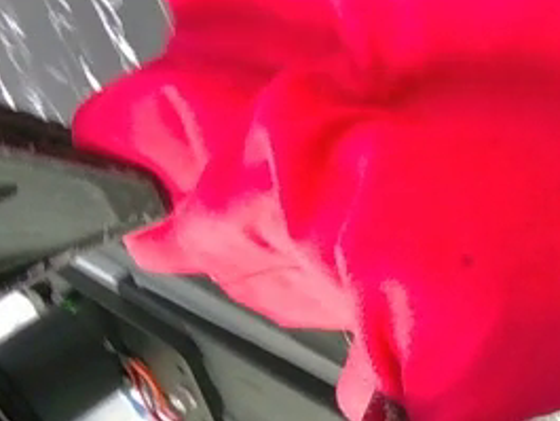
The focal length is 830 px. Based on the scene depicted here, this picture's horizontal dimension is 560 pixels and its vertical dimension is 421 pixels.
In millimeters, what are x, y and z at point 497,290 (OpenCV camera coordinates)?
(33, 12, 121)

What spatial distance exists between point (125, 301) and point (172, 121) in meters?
0.26

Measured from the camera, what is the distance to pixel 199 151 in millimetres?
207

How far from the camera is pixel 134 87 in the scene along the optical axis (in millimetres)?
213

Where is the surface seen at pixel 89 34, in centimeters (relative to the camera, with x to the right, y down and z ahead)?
(-6.7, -6.3, 32.5)

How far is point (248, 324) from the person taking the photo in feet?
1.19

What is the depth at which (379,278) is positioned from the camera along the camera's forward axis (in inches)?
5.17

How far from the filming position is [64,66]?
1.177 feet

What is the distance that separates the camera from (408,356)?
0.12 meters

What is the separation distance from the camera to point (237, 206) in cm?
20.3

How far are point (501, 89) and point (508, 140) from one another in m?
0.01

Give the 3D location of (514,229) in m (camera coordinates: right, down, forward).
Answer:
(0.037, 0.003, 0.127)

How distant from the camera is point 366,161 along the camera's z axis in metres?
0.16

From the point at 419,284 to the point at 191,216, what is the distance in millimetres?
105

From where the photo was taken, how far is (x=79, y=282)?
49.3 centimetres

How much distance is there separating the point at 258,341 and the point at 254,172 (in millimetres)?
190
